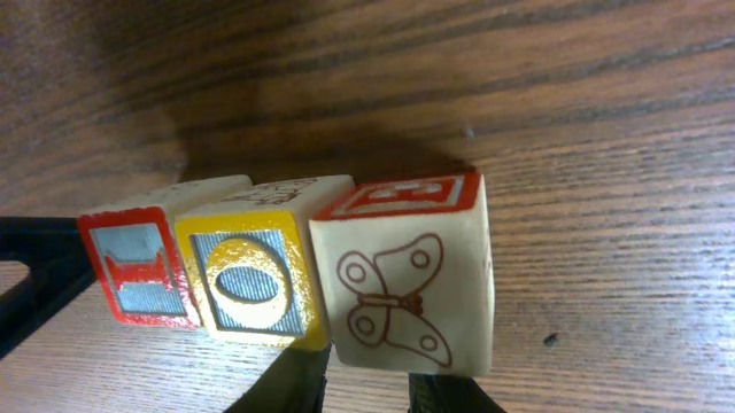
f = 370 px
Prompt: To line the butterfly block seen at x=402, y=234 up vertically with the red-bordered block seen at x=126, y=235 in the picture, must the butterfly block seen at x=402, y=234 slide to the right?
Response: No.

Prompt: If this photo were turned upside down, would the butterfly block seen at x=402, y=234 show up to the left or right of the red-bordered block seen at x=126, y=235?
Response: Left.

